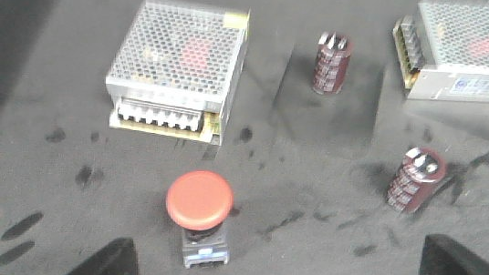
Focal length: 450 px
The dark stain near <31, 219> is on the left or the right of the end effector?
Left
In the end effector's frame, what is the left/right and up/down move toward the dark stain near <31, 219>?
18.0 cm to the left / 9.5 cm down
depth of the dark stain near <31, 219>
33.4 cm
